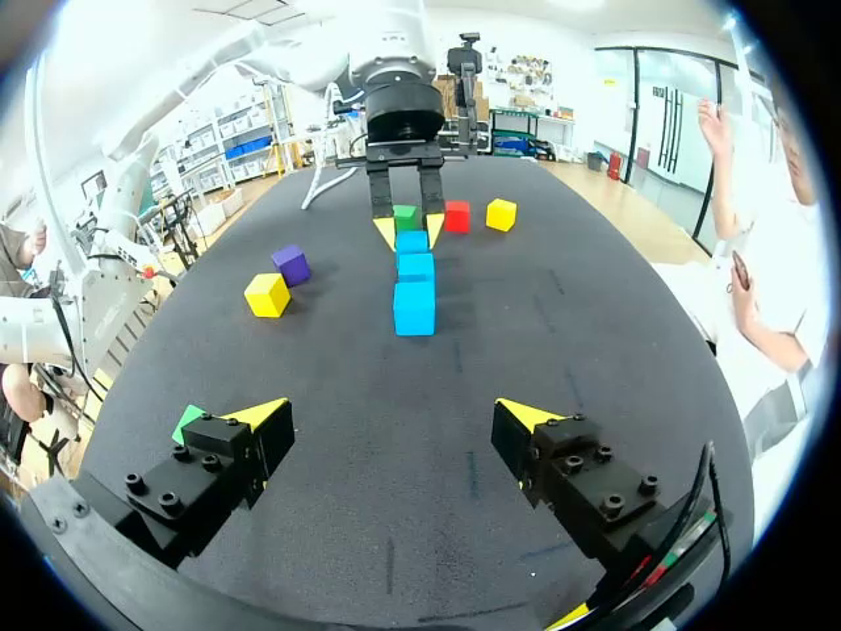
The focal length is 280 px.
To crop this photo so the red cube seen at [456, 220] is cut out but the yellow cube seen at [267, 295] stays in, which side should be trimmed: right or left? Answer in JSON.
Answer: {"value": "right"}
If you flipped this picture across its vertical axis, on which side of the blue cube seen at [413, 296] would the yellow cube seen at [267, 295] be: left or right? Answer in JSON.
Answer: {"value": "right"}
